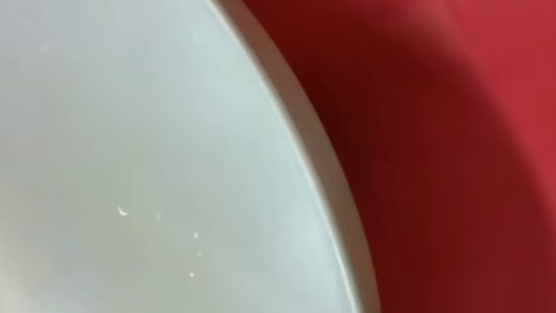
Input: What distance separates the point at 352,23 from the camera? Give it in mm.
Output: approx. 110 millimetres
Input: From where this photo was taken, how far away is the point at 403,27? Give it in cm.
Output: approx. 10.6 centimetres
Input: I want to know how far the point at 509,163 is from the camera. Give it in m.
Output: approx. 0.102 metres
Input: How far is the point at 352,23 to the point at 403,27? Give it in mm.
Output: approx. 10 millimetres
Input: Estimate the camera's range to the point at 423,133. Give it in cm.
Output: approx. 10.8 centimetres
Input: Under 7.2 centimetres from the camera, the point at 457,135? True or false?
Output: false
